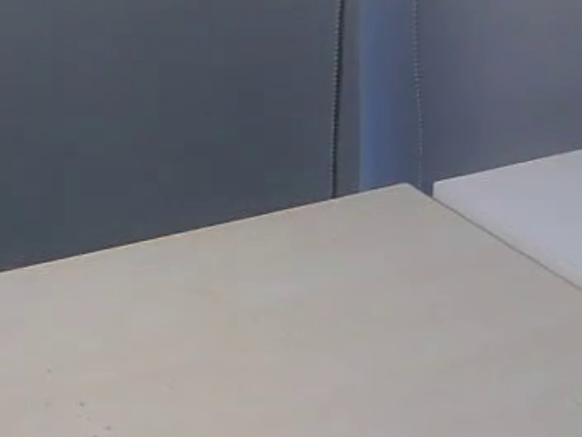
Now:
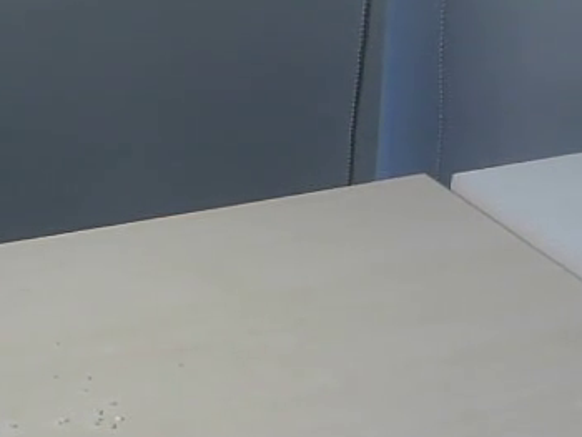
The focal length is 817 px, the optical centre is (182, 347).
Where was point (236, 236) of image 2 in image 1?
[223, 255]
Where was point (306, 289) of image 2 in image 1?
[294, 304]
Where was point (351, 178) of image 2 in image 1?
[334, 191]
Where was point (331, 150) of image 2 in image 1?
[314, 164]
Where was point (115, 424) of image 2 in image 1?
out of view
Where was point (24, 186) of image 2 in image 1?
[11, 216]
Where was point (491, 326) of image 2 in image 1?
[479, 331]
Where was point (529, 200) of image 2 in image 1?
[511, 203]
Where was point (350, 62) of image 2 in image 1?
[327, 76]
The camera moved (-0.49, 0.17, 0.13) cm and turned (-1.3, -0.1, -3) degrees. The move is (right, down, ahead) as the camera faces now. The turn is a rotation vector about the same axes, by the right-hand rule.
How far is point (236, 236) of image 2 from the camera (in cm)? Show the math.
Same point in image 1: (223, 255)
Lens distortion: small
Corrected for the turn = (223, 255) rotated by (1.3, 0.1, 3) degrees = (230, 238)
Disparity in x = 230 − 236 = -6 px, too small to triangulate
Depth by eye ≈ 65.0 cm
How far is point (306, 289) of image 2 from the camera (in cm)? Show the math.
Same point in image 1: (294, 304)
Lens distortion: small
Corrected for the turn = (294, 304) rotated by (1.3, 0.1, 3) degrees = (298, 291)
Disparity in x = 298 − 306 = -8 px, too small to triangulate
Depth by eye ≈ 57.0 cm
